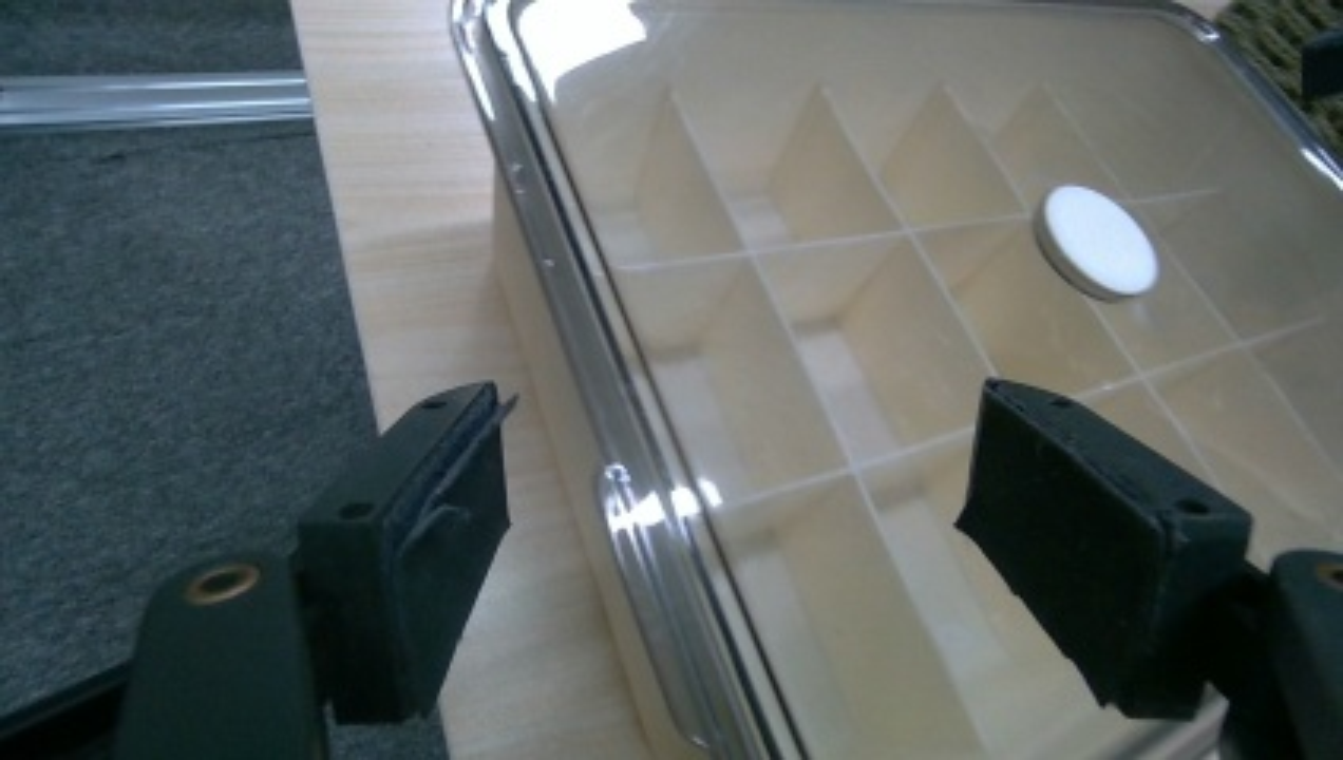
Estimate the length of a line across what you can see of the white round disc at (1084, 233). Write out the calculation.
Real span ≈ 3.5 cm
Opposite edges: (1046, 195), (1142, 291)
Apparent span = √((1142 − 1046)² + (291 − 195)²) = 136 px
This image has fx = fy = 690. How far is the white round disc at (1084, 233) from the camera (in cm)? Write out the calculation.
Depth = focal length × real span / apparent span = 690 × 3.5 / 136 = 17.8 cm
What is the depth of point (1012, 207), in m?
0.23
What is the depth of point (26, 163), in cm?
83.5
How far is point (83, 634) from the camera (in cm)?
66.0
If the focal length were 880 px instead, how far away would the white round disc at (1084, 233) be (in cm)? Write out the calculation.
Depth = focal length × real span / apparent span = 880 × 3.5 / 136 = 22.6 cm
